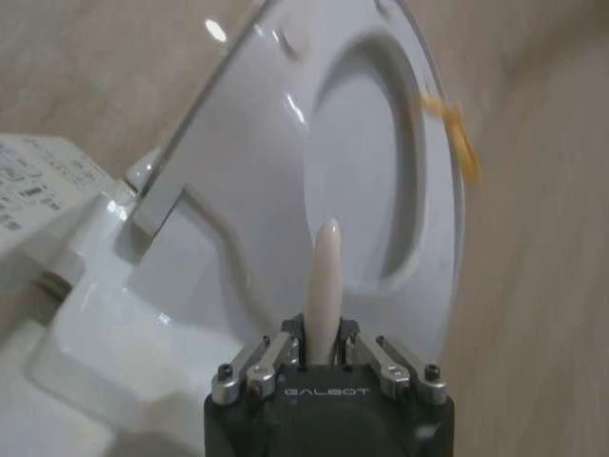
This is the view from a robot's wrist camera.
What is the direct line distance between the white brush handle at pixel (324, 287) and point (60, 391), in meters? Tell me briefly.
~0.208 m
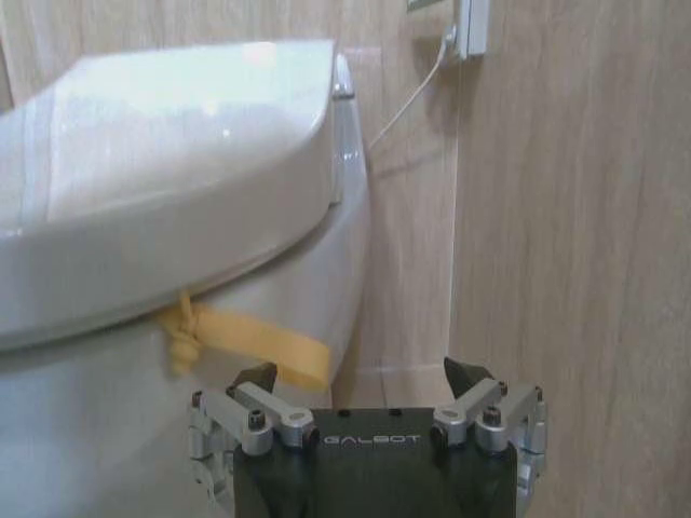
What is the direct line distance between the toilet bowl at pixel (130, 433) and point (64, 360), in meters? Tell me briefly.
~0.050 m
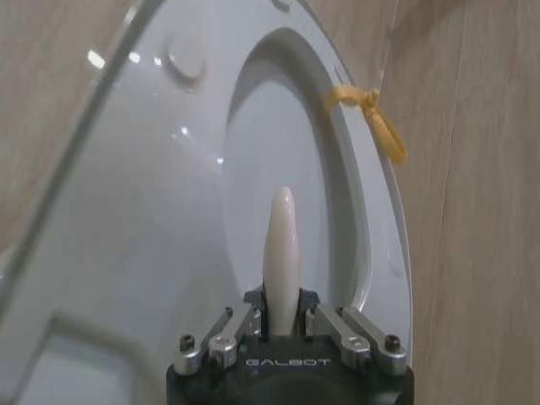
What is the direct line distance between point (533, 109) and the lid at pixel (144, 183), in meters? Tell me briefly.
~0.729 m
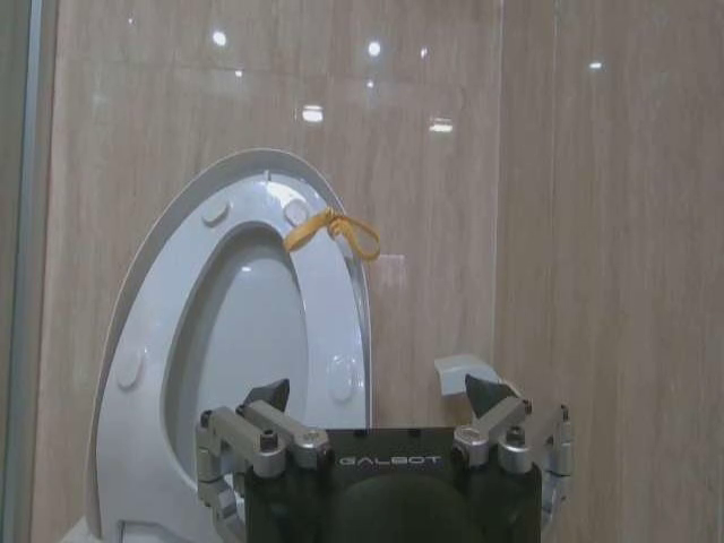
What is the direct line distance between the upright lid at pixel (243, 352) and point (644, 438), in meters? Tell me briefly.
~0.503 m
